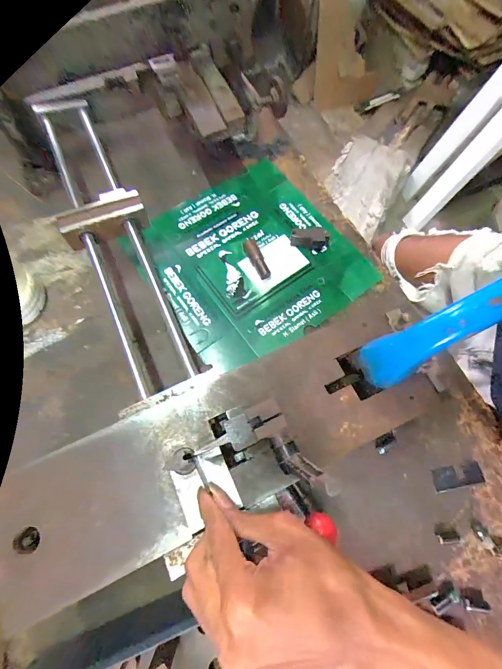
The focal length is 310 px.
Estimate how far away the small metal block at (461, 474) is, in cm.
38.2
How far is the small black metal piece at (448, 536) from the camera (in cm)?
35.3
